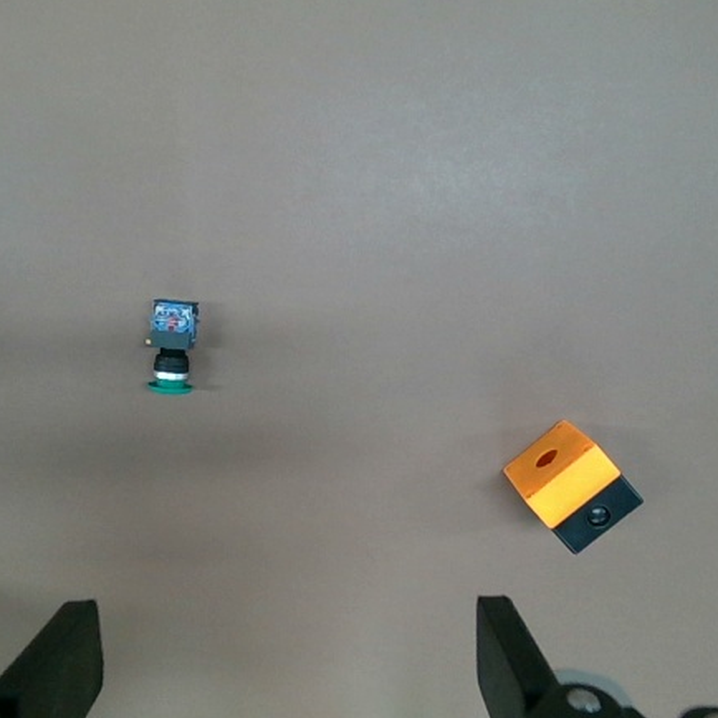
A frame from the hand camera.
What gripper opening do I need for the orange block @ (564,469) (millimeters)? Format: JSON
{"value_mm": 70}
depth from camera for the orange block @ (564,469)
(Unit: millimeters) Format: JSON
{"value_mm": 504}
